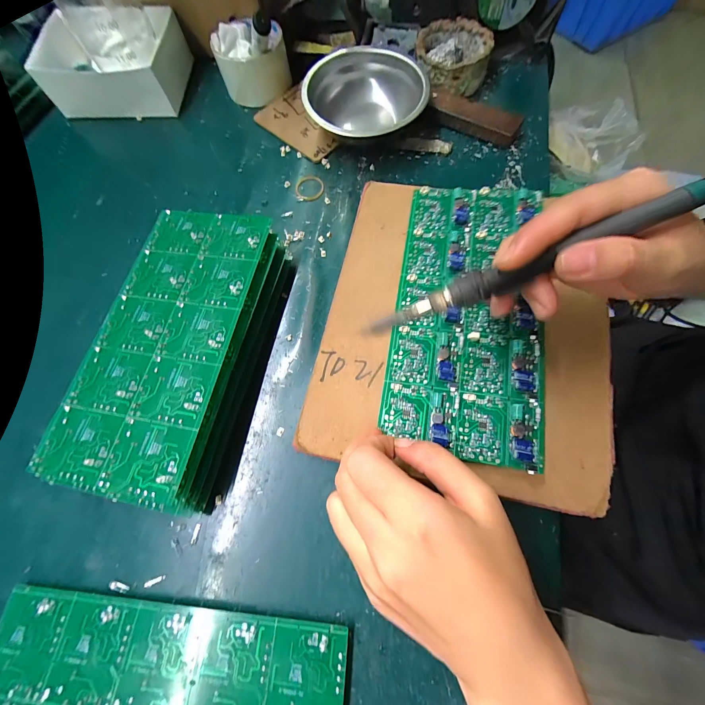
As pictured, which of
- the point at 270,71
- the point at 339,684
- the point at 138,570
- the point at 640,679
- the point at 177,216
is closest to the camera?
the point at 339,684

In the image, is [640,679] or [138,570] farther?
[640,679]

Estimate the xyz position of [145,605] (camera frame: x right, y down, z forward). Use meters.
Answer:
(-0.134, 0.164, 0.199)

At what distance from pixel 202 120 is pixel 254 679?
54.0 centimetres

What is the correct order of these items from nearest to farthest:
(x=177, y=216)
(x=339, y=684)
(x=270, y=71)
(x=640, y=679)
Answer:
(x=339, y=684), (x=177, y=216), (x=270, y=71), (x=640, y=679)

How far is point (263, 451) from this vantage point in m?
0.236

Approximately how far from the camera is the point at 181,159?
0.363 meters

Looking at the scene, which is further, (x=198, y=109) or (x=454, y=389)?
(x=198, y=109)

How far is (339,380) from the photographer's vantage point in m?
0.233

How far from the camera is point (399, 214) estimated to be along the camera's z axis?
288 millimetres

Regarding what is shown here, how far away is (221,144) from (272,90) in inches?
3.67

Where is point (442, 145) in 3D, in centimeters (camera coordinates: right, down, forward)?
(9.7, -22.3, 33.1)

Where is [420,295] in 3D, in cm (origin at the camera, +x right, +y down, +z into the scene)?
(5.4, -4.5, 24.3)

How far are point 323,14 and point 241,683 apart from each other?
0.659 metres

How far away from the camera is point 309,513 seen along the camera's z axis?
0.719ft

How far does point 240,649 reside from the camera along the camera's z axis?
0.615 ft

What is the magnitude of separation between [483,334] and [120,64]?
0.514 meters

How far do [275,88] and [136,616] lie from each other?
0.525 m

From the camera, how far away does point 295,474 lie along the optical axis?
229mm

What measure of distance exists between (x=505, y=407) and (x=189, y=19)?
0.585 m

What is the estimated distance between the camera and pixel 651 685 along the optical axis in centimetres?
70.6

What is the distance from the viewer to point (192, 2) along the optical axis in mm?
370

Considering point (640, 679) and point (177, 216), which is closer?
point (177, 216)
